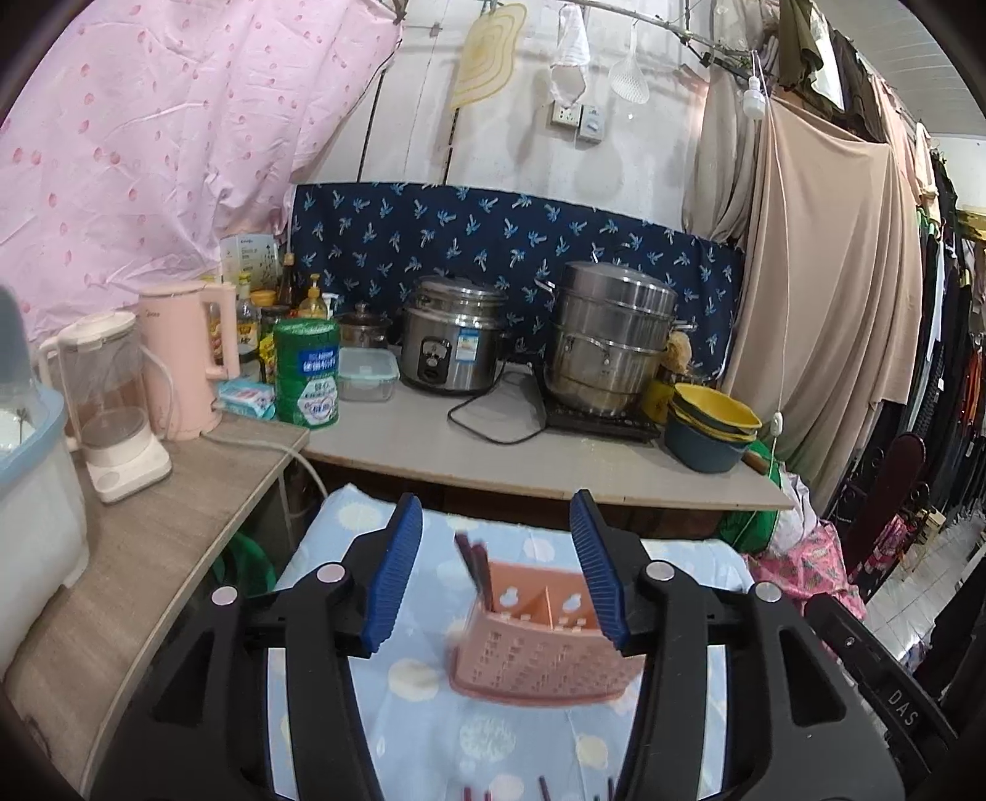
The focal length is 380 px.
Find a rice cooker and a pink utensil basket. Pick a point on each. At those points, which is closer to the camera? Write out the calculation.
Rice cooker: at (453, 336), depth ≈ 82.5 cm
Pink utensil basket: at (543, 641), depth ≈ 23.9 cm
Depths: 23.9 < 82.5
Closer to the camera: pink utensil basket
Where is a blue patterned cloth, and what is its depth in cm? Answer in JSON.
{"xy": [419, 709], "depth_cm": 25.5}
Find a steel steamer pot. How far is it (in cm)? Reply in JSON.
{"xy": [611, 339], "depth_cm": 74.8}
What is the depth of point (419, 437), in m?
0.700
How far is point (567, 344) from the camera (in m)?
0.800
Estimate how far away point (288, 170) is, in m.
0.805
